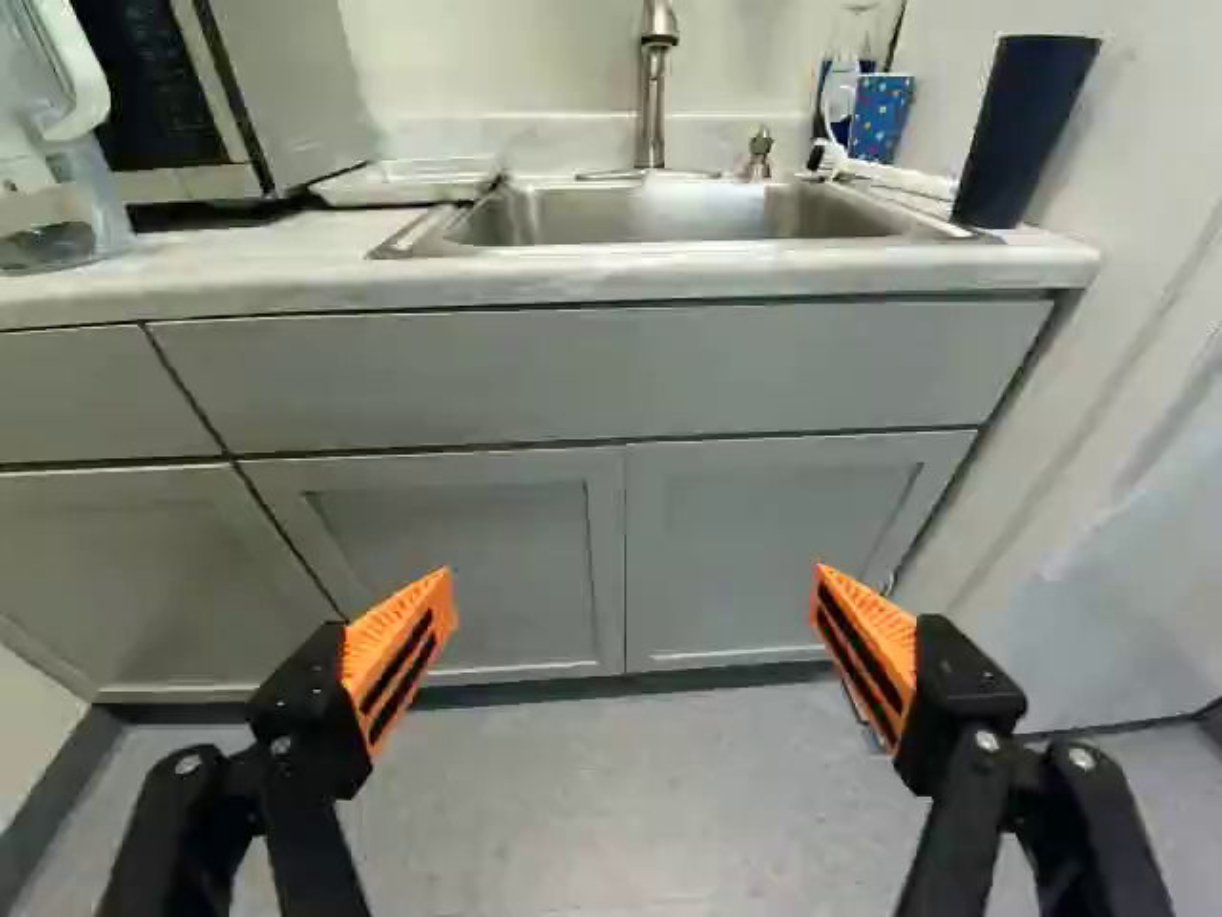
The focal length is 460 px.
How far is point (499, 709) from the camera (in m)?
0.923
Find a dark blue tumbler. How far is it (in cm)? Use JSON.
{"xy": [1037, 77], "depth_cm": 40.9}
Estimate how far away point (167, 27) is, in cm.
41.9
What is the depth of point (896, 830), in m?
0.781
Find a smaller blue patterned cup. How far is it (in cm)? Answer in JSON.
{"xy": [884, 94], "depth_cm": 69.4}
